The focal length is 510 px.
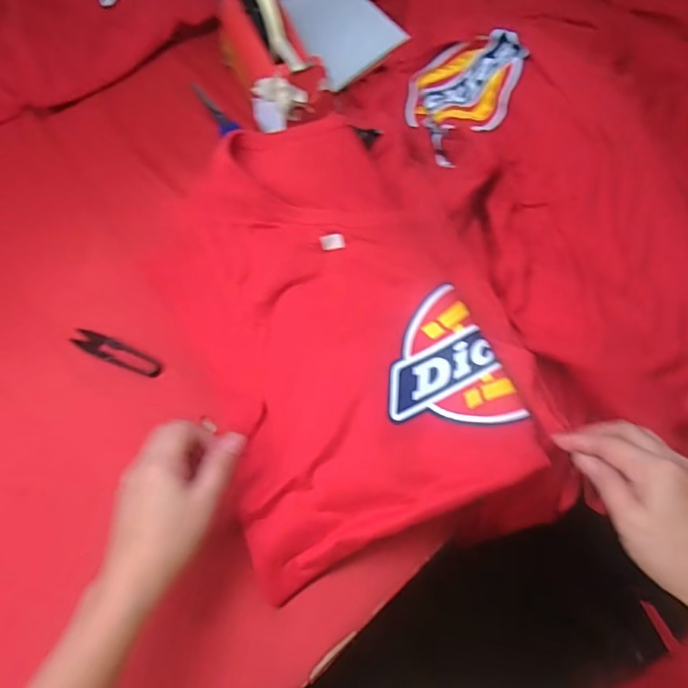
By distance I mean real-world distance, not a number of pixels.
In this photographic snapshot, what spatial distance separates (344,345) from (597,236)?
271mm

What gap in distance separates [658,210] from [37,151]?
0.687m

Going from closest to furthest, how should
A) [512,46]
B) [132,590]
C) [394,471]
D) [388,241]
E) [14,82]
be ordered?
[132,590]
[394,471]
[388,241]
[512,46]
[14,82]

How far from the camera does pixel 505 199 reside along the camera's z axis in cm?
51.2

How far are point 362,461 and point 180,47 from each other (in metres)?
0.600

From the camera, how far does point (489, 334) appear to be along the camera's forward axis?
0.454 meters

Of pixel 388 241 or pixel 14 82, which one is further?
pixel 14 82

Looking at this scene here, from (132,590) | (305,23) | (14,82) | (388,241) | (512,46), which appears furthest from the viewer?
(305,23)

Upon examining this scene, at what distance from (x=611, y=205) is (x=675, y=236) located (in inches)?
2.71

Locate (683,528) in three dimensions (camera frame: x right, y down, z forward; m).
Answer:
(0.205, 0.111, 0.303)

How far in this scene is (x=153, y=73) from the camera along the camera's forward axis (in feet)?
2.221

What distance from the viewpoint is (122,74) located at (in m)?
0.667

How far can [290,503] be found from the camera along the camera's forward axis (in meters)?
0.411

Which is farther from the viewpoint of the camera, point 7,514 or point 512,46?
point 7,514

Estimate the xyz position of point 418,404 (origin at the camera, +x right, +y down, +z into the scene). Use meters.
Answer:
(0.062, 0.050, 0.424)

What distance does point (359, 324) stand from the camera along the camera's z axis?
17.55 inches

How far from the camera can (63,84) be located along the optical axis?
0.636 meters

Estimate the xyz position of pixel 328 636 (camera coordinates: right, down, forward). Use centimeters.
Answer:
(-1.1, 23.2, 40.9)

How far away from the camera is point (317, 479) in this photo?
0.413 metres

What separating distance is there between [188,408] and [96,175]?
31.1 cm

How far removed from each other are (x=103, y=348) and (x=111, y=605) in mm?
256

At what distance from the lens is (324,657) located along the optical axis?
0.404 metres

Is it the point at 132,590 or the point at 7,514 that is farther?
the point at 7,514
